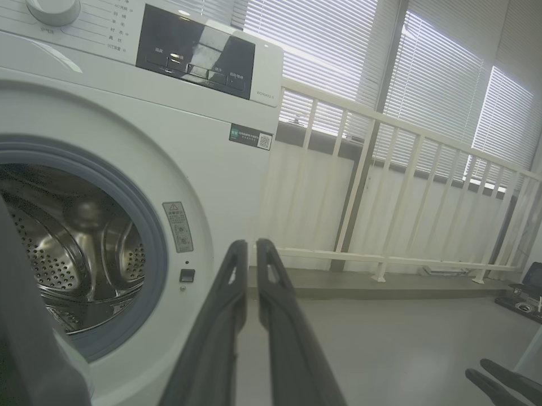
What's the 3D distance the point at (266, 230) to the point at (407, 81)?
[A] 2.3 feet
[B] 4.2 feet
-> [B]
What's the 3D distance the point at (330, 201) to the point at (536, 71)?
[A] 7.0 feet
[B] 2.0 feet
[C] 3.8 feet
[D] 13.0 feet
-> [A]
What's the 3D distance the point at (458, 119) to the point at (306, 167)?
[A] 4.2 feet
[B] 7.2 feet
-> [A]
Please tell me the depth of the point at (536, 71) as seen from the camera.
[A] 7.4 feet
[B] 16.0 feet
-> [A]
